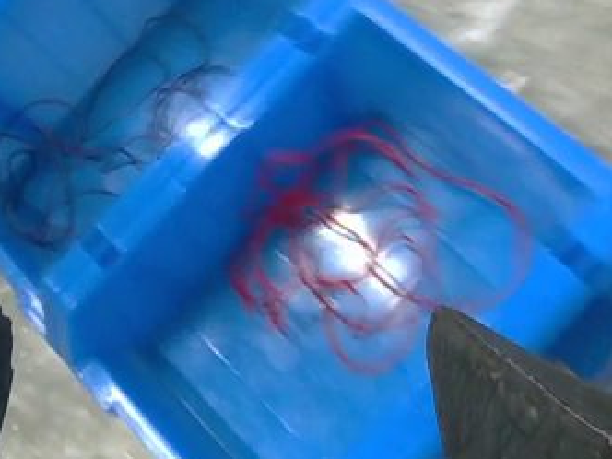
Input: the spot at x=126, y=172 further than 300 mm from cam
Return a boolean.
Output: true
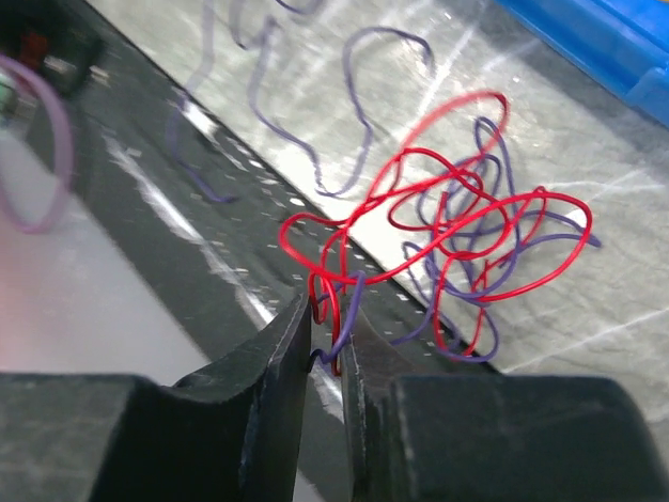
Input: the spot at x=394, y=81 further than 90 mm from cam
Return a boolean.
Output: true
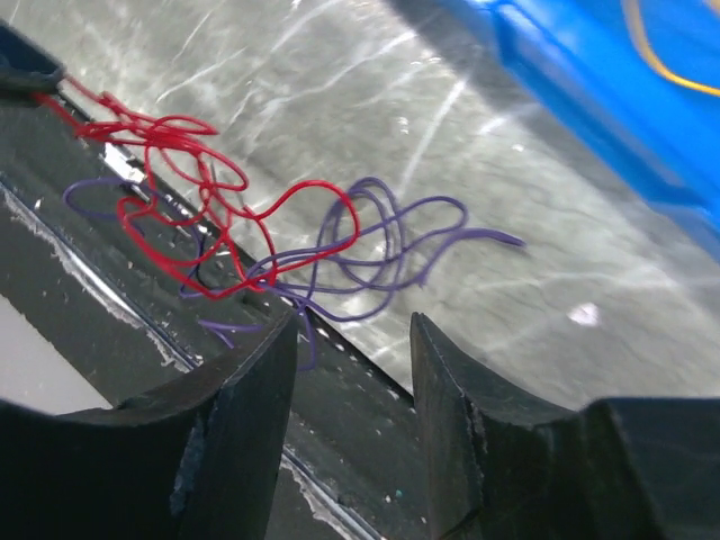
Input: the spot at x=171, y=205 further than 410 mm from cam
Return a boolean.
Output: false
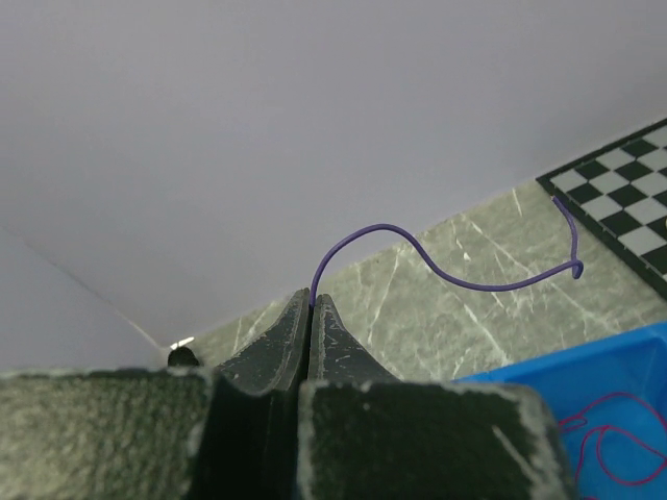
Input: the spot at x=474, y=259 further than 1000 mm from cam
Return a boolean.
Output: false
